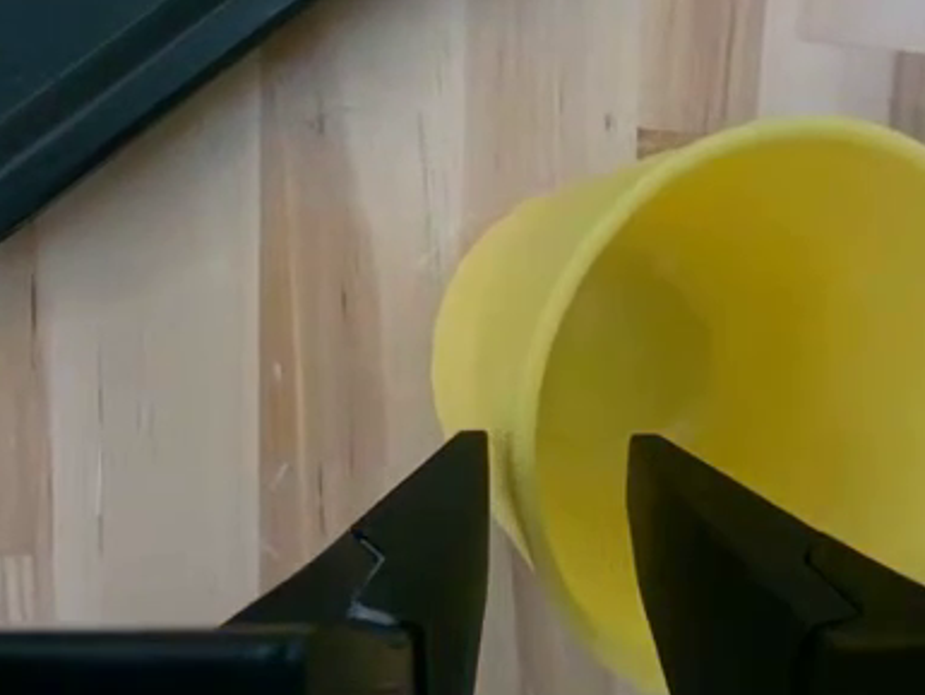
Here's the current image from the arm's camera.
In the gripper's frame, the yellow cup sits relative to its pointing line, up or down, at 0.1 inches up.
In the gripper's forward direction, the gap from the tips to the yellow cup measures 2.7 inches.
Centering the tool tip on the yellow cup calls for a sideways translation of 1.9 inches to the right.
